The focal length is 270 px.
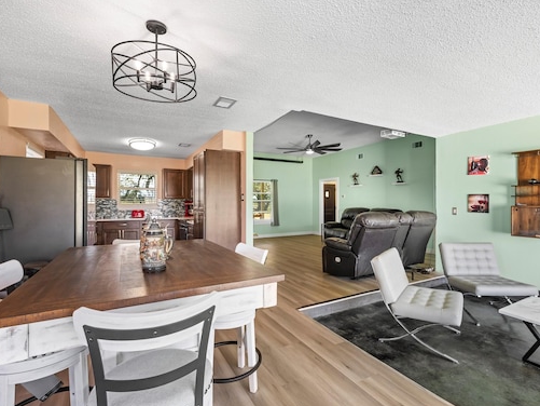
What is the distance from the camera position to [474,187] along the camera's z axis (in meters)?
4.09

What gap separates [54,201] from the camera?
10.6ft

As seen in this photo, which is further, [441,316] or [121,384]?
[441,316]

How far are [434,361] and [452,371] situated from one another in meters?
0.16

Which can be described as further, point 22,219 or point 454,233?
point 454,233

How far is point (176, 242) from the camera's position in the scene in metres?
2.56

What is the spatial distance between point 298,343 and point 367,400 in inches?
30.0

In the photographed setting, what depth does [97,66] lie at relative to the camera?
2492 mm

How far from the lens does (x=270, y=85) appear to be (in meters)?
2.80

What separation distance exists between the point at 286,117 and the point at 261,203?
4583mm

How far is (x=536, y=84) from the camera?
2.52 metres

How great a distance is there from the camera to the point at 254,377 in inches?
69.9

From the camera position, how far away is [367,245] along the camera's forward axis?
12.8 ft

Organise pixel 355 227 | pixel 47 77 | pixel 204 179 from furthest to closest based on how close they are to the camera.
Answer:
1. pixel 204 179
2. pixel 355 227
3. pixel 47 77

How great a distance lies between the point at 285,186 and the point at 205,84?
6.61 metres

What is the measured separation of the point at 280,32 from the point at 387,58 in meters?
0.94

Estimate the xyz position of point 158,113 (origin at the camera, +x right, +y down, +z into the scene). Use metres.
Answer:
(-1.52, -1.24, 3.86)

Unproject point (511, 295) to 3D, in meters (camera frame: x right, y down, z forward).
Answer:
(2.67, 1.01, 2.82)

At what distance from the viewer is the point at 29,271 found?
3001 mm

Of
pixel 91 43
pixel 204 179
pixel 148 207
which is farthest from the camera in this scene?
pixel 148 207

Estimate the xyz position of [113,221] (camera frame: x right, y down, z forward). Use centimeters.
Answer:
(-352, 42, 640)

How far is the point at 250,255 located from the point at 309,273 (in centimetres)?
259

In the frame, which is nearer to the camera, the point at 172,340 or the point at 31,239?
the point at 172,340
